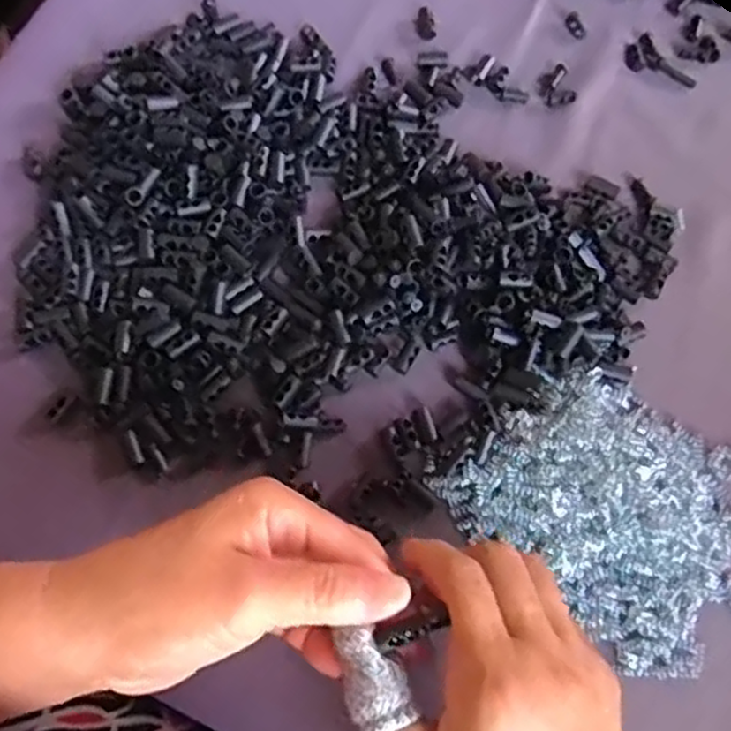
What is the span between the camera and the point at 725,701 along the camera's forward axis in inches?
13.02

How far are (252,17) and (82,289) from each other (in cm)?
19.7

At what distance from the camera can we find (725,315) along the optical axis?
389mm

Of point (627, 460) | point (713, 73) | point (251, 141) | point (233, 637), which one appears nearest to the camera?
point (233, 637)

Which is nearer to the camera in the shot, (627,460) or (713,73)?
(627,460)

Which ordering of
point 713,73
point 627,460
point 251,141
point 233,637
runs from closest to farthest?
point 233,637, point 627,460, point 251,141, point 713,73

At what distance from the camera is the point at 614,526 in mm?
332

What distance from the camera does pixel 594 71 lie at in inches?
16.77

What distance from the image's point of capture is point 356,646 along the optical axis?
9.99 inches

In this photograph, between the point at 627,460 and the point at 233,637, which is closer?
the point at 233,637

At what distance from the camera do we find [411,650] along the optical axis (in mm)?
267

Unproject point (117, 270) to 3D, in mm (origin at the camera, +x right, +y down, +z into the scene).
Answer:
(-132, -51, 375)

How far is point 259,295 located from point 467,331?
0.11 m

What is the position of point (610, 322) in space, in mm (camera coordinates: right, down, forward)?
(128, -22, 368)

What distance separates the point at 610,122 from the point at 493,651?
0.32m

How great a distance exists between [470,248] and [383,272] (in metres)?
0.05

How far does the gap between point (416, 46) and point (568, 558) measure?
0.31 meters

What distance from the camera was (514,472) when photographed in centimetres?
34.1

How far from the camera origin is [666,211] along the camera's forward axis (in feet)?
1.30

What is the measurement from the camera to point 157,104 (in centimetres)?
38.2

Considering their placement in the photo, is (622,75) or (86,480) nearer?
(86,480)

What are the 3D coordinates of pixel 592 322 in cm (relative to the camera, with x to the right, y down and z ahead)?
(11.9, -2.2, 36.7)

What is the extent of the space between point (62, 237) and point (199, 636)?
0.24m
